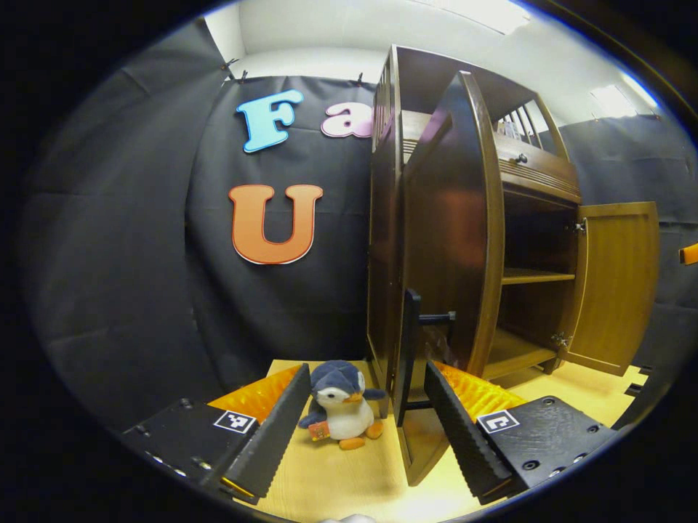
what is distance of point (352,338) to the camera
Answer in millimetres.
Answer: Approx. 766 mm.
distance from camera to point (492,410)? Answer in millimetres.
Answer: Approx. 61 mm.
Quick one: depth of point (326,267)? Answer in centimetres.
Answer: Approx. 73.7 cm.
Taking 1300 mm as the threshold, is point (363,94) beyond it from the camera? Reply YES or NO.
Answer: NO.
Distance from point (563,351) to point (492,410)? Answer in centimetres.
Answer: Approx. 68.0 cm.
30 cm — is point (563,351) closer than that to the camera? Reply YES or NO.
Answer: NO.
